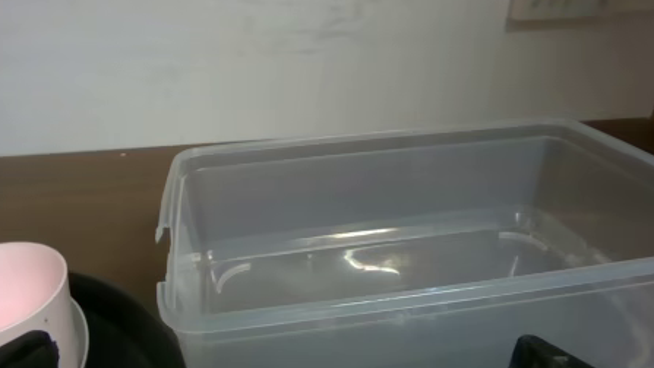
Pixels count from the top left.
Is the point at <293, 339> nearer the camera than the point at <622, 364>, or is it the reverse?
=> point at <293, 339>
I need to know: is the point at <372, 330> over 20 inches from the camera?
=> no
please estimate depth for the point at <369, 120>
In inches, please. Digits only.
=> 25.6
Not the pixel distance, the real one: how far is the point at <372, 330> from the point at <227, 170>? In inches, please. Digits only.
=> 7.1
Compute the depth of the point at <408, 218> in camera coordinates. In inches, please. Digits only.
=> 16.7
